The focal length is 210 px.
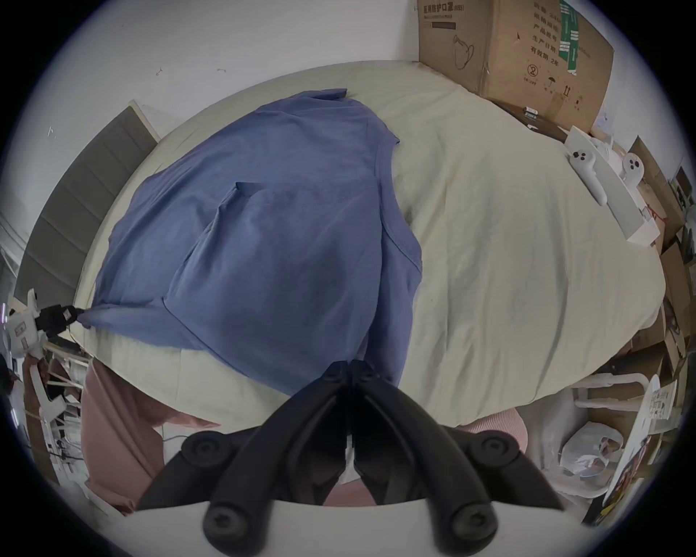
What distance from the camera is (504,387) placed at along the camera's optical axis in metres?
0.106

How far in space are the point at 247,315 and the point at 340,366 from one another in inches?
3.59

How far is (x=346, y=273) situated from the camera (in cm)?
15.2

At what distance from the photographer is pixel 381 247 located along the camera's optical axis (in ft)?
0.514

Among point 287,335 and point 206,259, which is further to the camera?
point 206,259

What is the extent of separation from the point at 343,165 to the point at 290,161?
0.072m

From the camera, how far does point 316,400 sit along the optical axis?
0.228 feet

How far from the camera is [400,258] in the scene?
0.151 m

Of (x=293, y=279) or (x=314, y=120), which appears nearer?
(x=293, y=279)

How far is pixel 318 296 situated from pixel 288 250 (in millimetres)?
50

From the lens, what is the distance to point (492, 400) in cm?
10.6

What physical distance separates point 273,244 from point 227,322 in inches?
3.01

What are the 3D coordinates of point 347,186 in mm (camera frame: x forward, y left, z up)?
(192, 0, 91)

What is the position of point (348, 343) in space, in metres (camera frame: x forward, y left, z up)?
(0.131, 0.000, -0.042)

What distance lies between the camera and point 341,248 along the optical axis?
0.529 feet

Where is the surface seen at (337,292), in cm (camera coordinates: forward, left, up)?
(14.9, 0.7, -1.0)

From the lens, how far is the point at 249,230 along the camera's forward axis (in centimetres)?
17.8

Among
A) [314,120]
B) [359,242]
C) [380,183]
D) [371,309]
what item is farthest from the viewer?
[314,120]

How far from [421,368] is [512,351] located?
0.074m

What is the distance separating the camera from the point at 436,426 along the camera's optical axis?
0.053 m

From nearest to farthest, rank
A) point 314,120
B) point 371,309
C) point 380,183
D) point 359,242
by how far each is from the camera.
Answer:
point 371,309
point 359,242
point 380,183
point 314,120

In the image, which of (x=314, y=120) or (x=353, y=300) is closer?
(x=353, y=300)

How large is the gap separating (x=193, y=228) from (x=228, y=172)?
10.2 centimetres
